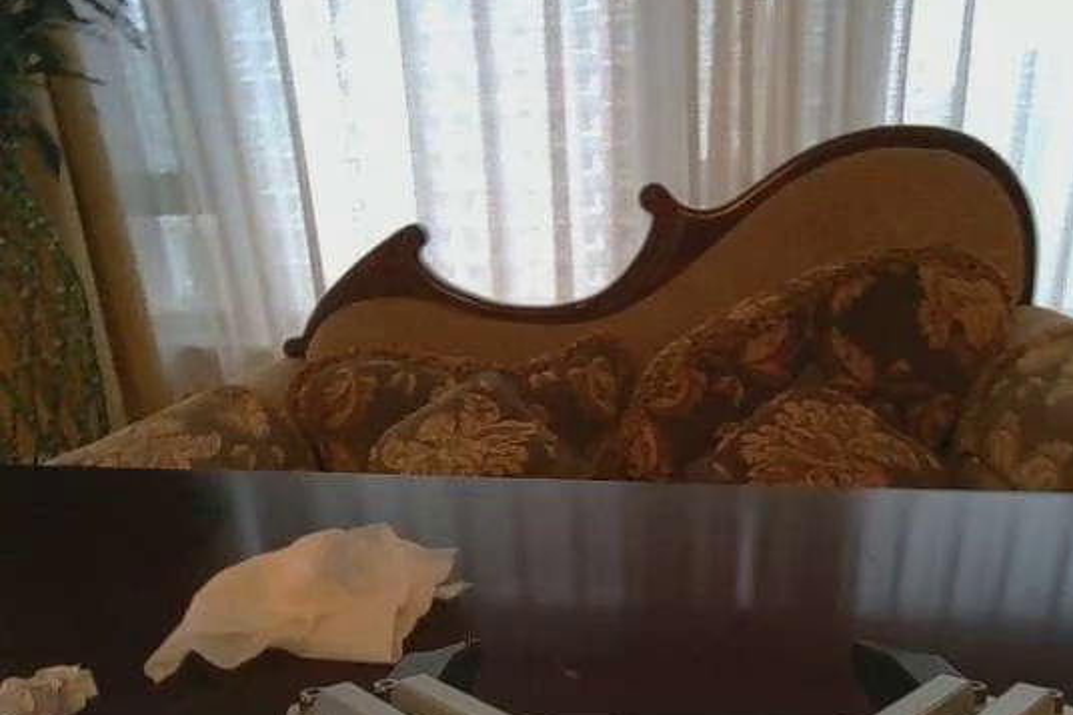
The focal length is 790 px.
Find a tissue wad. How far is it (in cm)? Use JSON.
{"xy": [313, 593], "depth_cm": 41.4}
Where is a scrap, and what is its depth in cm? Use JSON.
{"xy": [43, 697], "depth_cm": 34.2}
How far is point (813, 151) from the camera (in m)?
1.631
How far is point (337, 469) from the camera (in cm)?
163.5
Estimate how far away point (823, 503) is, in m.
0.563
